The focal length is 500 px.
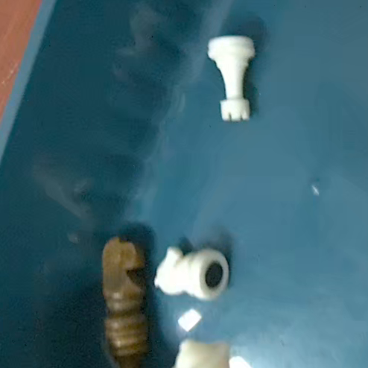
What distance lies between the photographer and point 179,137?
0.677 feet

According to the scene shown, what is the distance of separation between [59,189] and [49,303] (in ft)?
0.140

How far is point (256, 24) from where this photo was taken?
0.190 meters

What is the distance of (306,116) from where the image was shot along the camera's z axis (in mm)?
177

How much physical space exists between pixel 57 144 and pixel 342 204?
10.2 centimetres

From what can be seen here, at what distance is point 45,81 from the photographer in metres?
0.179

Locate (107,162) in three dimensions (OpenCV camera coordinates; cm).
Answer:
(-2.7, -0.7, 20.7)

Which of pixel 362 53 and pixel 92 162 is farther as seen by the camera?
pixel 92 162

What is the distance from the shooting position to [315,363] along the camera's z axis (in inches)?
6.78

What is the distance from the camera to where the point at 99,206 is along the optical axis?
0.701 ft

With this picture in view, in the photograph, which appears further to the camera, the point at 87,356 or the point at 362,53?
the point at 87,356

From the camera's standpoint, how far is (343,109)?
0.560 feet

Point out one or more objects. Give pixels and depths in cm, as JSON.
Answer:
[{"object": "dark brown knight", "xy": [124, 314], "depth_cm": 20.9}, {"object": "white rook", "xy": [234, 78], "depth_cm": 19.0}]

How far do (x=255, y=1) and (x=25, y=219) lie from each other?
111mm

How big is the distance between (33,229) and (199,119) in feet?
0.231

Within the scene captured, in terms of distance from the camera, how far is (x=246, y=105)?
0.188m

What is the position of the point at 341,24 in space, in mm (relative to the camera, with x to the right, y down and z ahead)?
(56, -53, 173)
